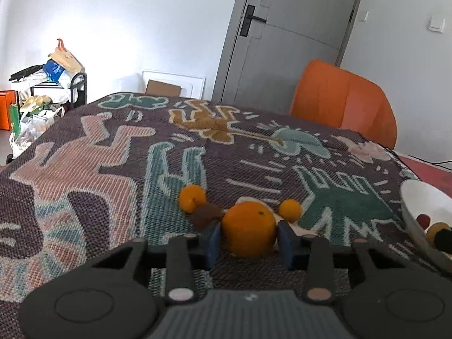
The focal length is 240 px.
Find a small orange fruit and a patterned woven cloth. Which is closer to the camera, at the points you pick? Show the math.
Small orange fruit: at (249, 226), depth ≈ 13.4 cm
Patterned woven cloth: at (103, 180), depth ≈ 20.3 cm
Comparison: 13.4 < 20.3
Closer to the camera: small orange fruit
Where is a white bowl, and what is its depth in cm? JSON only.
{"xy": [421, 197], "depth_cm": 31.5}
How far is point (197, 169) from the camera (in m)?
0.263
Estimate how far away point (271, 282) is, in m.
0.167
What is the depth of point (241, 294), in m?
0.059
